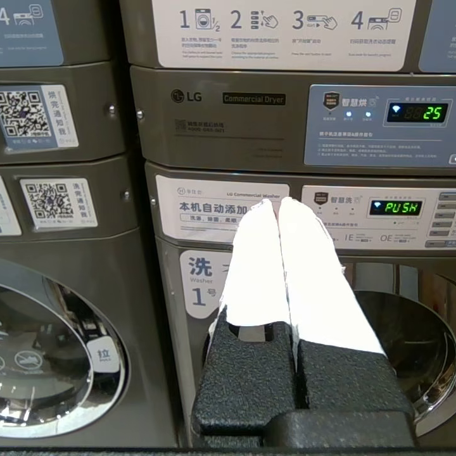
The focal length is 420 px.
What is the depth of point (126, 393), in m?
0.906
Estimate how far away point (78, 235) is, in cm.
66.7
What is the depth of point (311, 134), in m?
0.525
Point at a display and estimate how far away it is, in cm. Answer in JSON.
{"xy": [420, 113], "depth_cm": 50.3}
